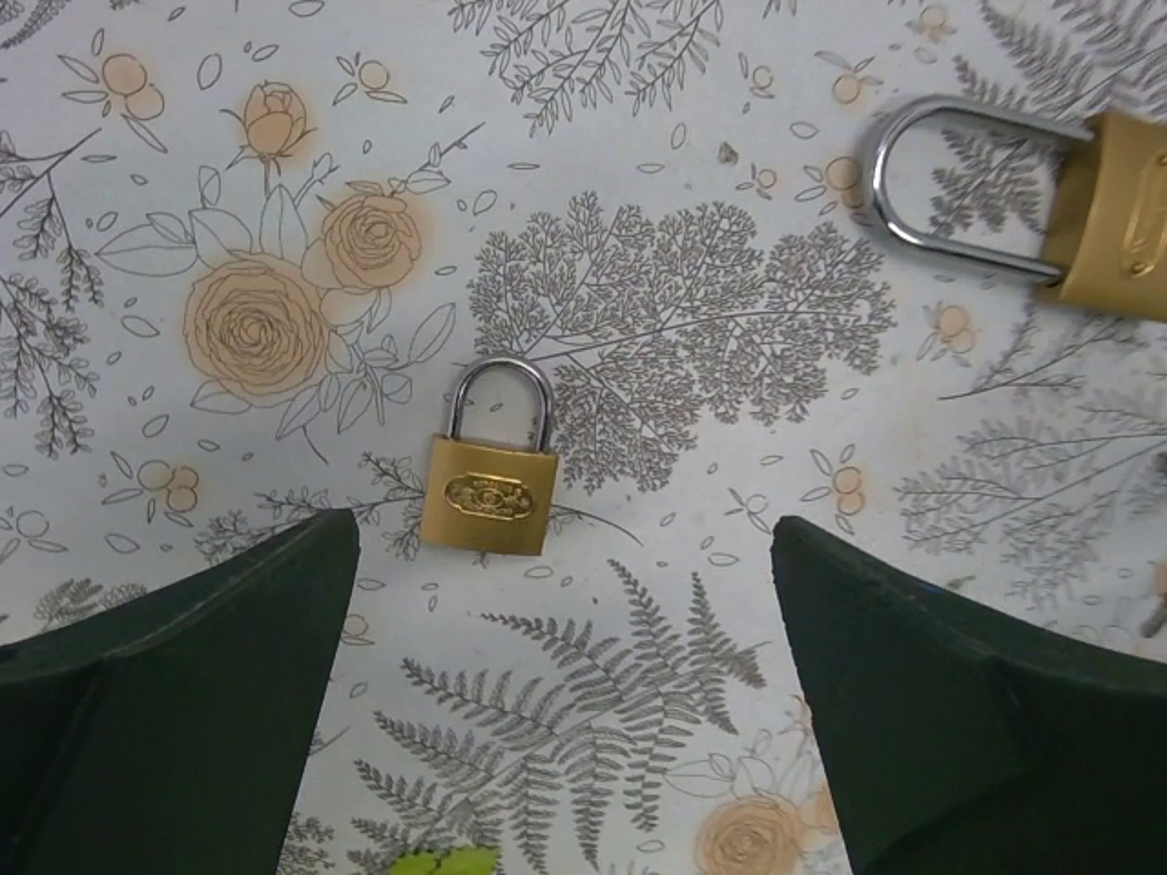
### narrower than 2 cm, the brass padlock @ 487,493?
[a] Yes
[b] No
b

### How long would the brass padlock @ 487,493 be if I held it up to a ruler?
[a] 5.7 cm
[b] 11.9 cm
[c] 2.8 cm
a

### What's the camera's distance to the brass padlock @ 487,493?
[a] 29.3 cm
[b] 20.6 cm
b

